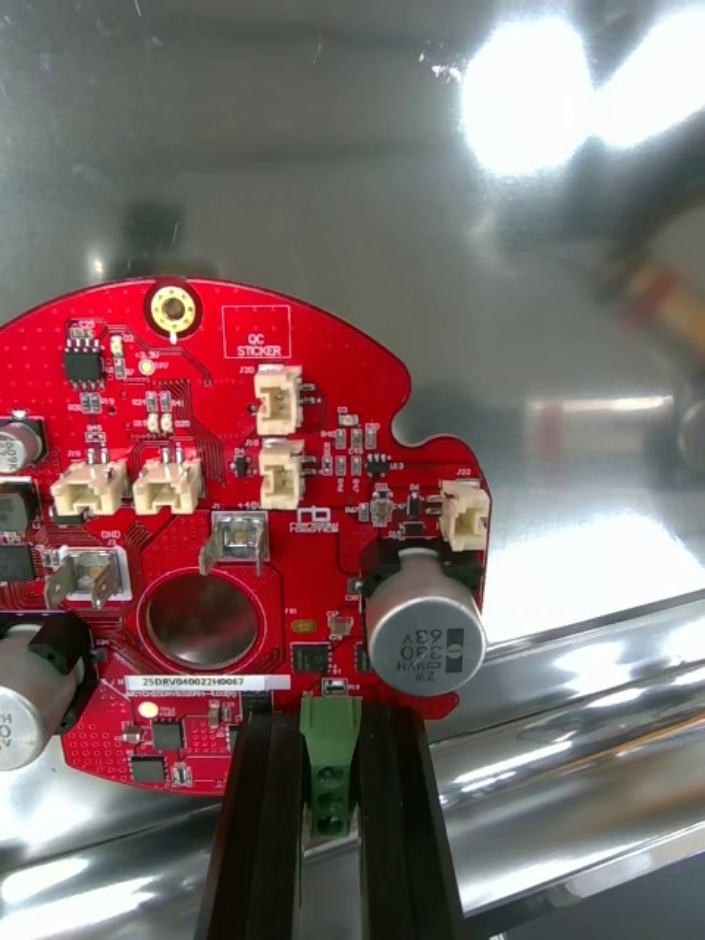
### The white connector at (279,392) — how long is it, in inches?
0.4 inches

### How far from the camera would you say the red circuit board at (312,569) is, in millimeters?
101 millimeters

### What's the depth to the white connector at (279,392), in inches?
3.6 inches

